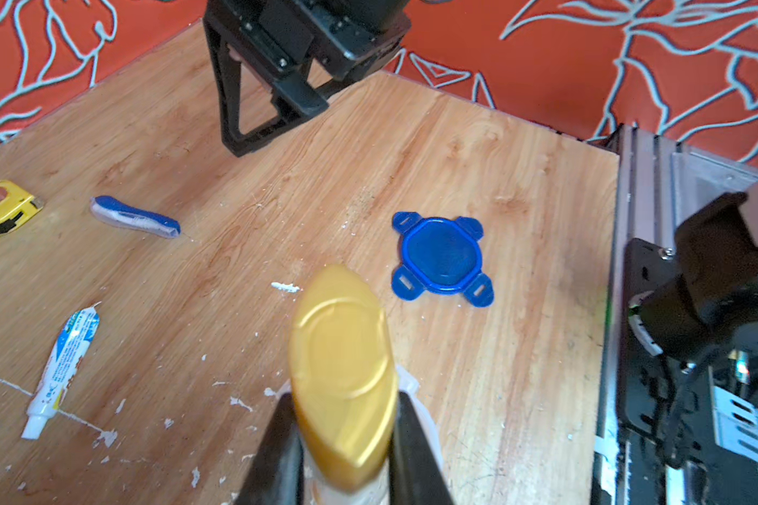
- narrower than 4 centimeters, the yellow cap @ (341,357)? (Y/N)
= Y
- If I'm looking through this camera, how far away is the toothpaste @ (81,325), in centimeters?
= 31.6
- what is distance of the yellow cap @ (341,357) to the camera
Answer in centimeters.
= 8.3
